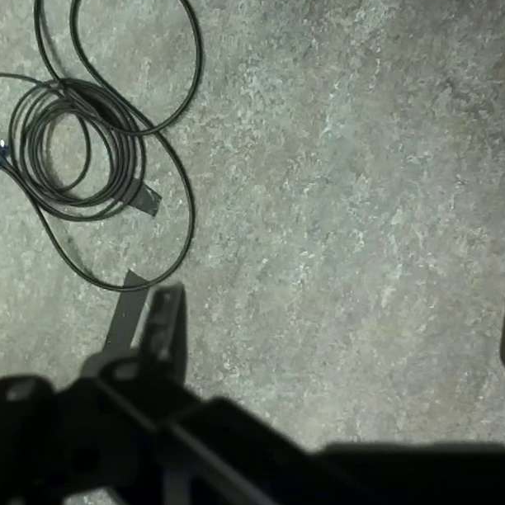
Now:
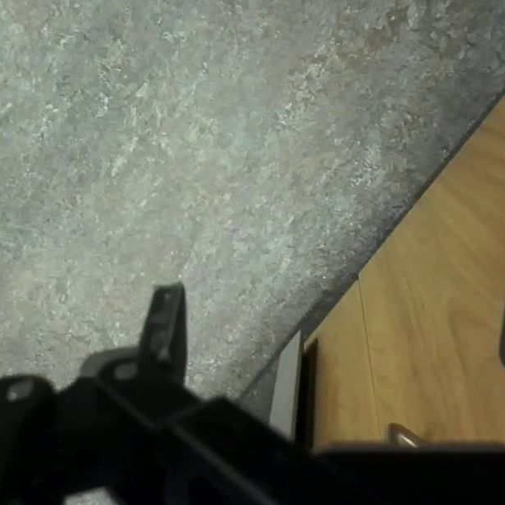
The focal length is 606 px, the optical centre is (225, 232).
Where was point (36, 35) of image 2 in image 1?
[279, 191]
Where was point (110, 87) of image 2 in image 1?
[363, 221]
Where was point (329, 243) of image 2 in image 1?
out of view
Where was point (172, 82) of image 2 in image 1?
[427, 202]
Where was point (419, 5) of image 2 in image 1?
out of view
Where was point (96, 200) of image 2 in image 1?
[370, 334]
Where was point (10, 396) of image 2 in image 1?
on the gripper
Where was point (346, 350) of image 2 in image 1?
out of view
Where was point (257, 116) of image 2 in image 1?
out of view
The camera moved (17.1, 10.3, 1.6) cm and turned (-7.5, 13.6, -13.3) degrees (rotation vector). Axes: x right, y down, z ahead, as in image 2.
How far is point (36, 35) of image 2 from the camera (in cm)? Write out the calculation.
Same point in image 1: (279, 191)
Lens distortion: small
Without the rotation = (279, 191) rotated by (7.5, -13.6, 13.3) degrees = (153, 107)
Disparity in x = 153 - 36 = 117 px
Pixels from centre = 153 - 225 = -72 px
Depth = (focal length * move right - pixels from centre * move ahead) / disparity = (606 * 17.1 - (-72) * 1.6) / 117 = (10362.6 - (-115.2)) / 117 = 10477.8 / 117 = 89.6 cm
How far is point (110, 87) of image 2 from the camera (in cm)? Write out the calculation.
Same point in image 1: (363, 221)
Lens distortion: small
Without the rotation = (363, 221) rotated by (7.5, -13.6, 13.3) degrees = (226, 158)
Disparity in x = 226 - 110 = 116 px
Pixels from centre = 226 - 225 = 1 px
Depth = (focal length * move right - pixels from centre * move ahead) / disparity = (606 * 17.1 - 1 * 1.6) / 116 = (10362.6 - 1.6) / 116 = 10361 / 116 = 89.3 cm
